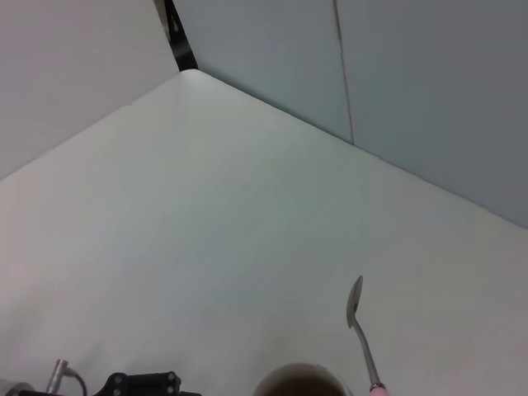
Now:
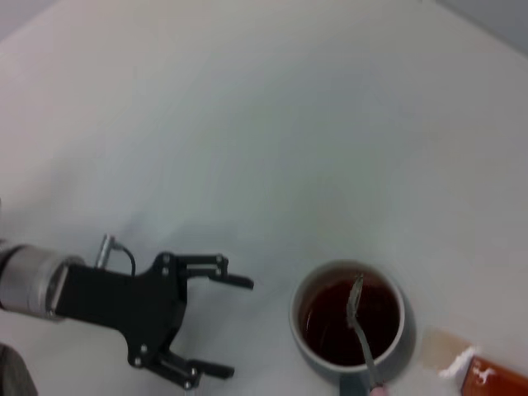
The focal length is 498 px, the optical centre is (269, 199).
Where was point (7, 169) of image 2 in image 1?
out of view
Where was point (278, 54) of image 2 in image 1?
[231, 205]
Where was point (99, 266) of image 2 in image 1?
[50, 391]
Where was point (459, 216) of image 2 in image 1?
[401, 334]
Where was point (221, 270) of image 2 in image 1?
[173, 388]
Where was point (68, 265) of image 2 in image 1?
[18, 391]
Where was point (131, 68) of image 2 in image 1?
[97, 223]
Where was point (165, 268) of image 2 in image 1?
[117, 389]
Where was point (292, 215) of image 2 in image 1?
[245, 344]
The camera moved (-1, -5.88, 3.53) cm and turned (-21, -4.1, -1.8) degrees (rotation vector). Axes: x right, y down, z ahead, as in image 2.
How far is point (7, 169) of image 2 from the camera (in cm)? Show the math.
Same point in image 1: out of view, so can't triangulate
Depth by eye ≈ 58.5 cm
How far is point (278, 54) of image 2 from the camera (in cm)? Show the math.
Same point in image 1: (231, 205)
Lens distortion: small
With the camera's turn undone = (231, 205) rotated by (21, 4.1, 1.8) degrees = (269, 14)
Shift in y = 14 − 54 = -40 px
Pixels from centre = 14 − 199 = -185 px
Depth = (focal length × move down − pixels from centre × move ahead) ÷ shift = (498 × (-5.88) − (-185) × 3.53) ÷ (-40) = (-2928.24 − (-653.05)) ÷ (-40) = -2275.19 ÷ (-40) = 56.9 cm
